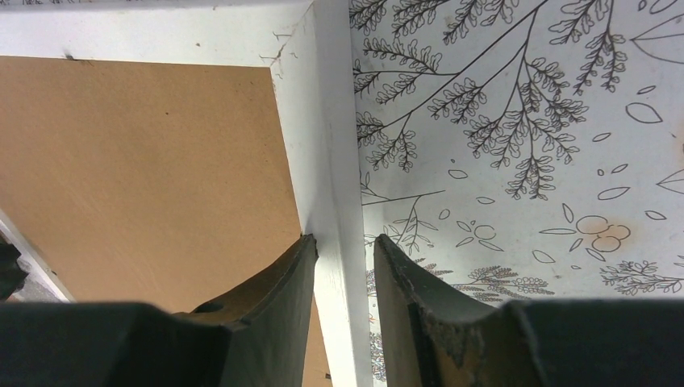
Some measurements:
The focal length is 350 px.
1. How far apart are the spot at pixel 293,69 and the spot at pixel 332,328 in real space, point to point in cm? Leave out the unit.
13.3
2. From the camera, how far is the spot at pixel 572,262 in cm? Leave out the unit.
13.5
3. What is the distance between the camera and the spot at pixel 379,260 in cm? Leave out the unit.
12.7
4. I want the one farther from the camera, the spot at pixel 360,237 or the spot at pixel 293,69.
spot at pixel 360,237
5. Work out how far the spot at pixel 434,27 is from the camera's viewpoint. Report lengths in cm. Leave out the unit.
10.7
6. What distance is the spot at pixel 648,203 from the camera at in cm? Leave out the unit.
11.2
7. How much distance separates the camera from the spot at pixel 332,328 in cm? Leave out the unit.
18.5
